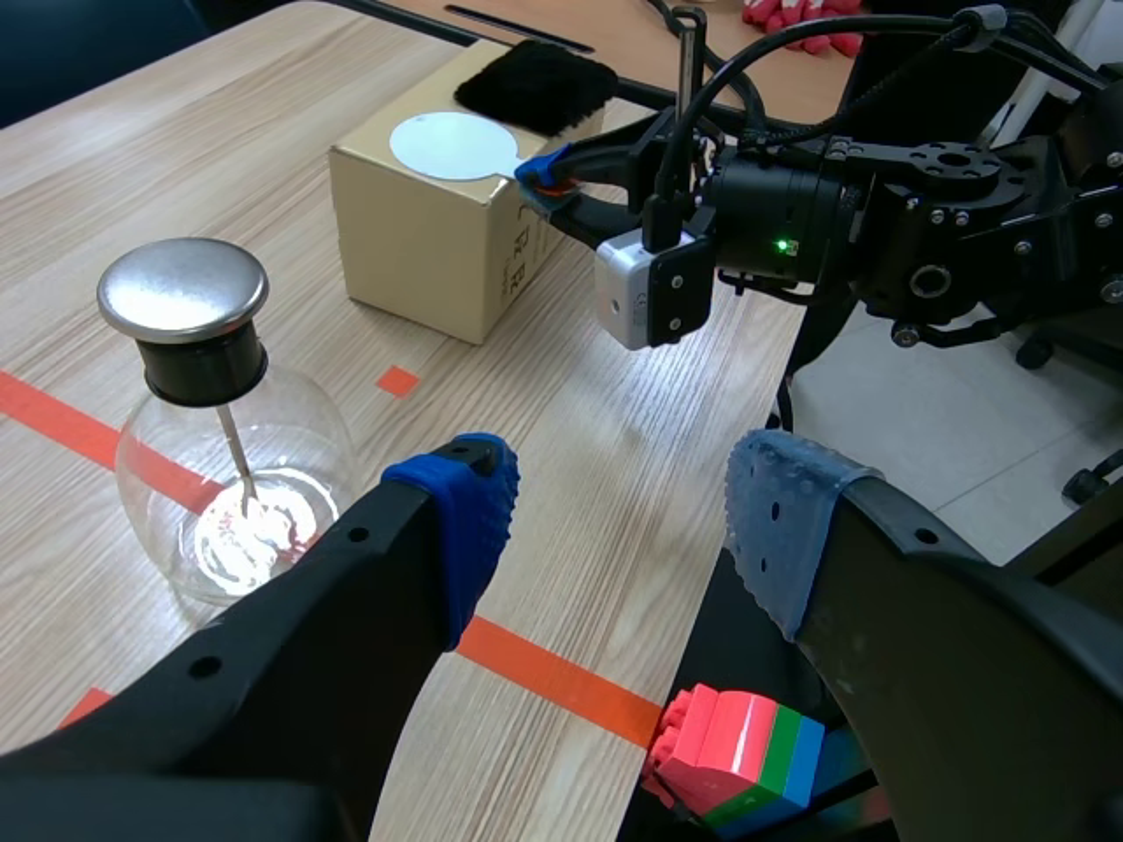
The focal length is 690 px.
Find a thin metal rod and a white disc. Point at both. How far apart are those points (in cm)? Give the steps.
Thin metal rod: at (223, 411), depth ≈ 24.4 cm
White disc: at (446, 144), depth ≈ 37.8 cm
Offset across the image ≈ 16.2 cm
Depth offset = 37.8 − 24.4 = 13.4 cm
Straight-line distance = √(offset across the image² + depth offset²) = √(16.2² + 13.4²) = 21.0 cm
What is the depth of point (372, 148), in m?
0.37
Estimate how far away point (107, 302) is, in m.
0.21
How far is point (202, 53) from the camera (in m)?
0.61
